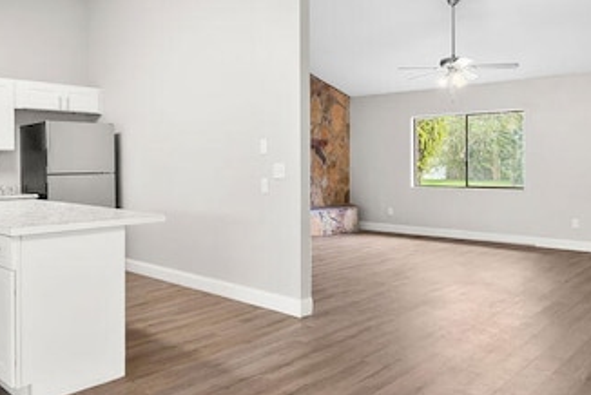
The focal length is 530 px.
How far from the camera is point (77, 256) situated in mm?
2745

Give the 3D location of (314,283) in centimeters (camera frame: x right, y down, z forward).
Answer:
(17, 87, 551)

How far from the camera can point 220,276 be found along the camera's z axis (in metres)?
4.83

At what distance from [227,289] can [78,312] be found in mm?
2061

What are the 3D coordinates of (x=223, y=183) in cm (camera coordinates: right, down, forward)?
(-67, -13, 479)

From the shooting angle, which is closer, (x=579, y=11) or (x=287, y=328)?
(x=287, y=328)

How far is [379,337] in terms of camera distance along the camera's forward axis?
3.79 metres

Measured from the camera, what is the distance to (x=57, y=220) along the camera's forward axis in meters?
2.70

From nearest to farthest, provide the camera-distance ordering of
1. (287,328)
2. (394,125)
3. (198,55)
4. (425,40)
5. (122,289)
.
(122,289), (287,328), (198,55), (425,40), (394,125)

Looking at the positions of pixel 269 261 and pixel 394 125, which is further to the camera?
pixel 394 125

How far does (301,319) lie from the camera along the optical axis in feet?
13.6

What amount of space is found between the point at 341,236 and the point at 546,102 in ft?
12.3

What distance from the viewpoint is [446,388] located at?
297 cm

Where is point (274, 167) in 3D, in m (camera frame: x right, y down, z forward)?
(-0.19, -0.25, 4.38)

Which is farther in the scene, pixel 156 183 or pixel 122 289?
pixel 156 183

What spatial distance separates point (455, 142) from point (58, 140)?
6516 mm

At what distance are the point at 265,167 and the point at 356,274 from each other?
6.93 ft

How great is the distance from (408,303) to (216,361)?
6.94ft

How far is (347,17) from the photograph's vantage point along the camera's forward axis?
704cm

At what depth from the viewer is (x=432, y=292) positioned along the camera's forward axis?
17.1 feet

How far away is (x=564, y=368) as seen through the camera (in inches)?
130

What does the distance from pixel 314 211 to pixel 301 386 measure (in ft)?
21.3

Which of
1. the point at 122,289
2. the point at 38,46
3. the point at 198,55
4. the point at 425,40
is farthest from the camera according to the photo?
the point at 425,40
